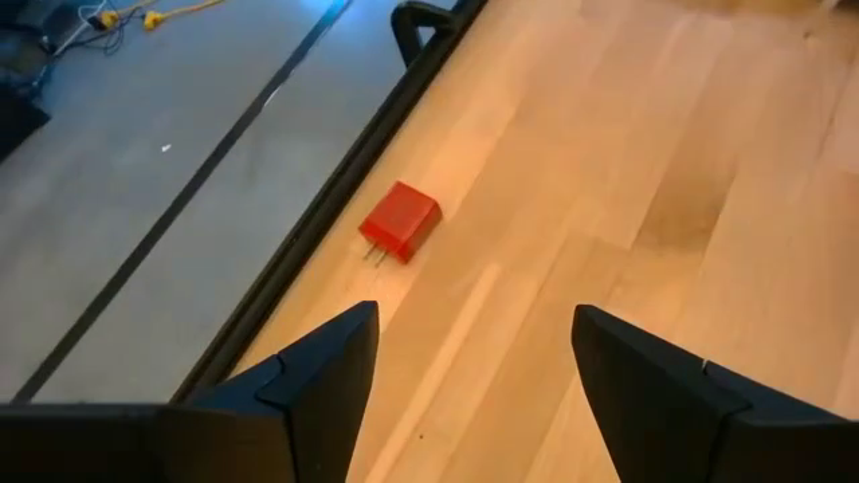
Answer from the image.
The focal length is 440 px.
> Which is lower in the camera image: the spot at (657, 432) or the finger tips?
The spot at (657, 432)
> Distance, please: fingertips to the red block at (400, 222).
Roughly 253 mm
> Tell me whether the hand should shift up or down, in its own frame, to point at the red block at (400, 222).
Down
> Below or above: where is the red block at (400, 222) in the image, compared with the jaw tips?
Above
